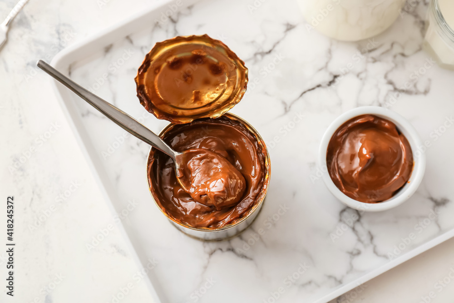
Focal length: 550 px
What's the 3D distance the golden metallic lid at 190,79 to the white ceramic ramekin at 404,131?
Somewhere around 5.5 inches.

How far does the camera sit from the golden metallic lid at 190,79?
13.8 inches, roughly.

does the camera sit more than 30 inches from the metal spoon at 116,116
Answer yes or no.
no

From the viewpoint of this shot, is the white ceramic ramekin under 8.9 inches away? Answer yes or no.
no

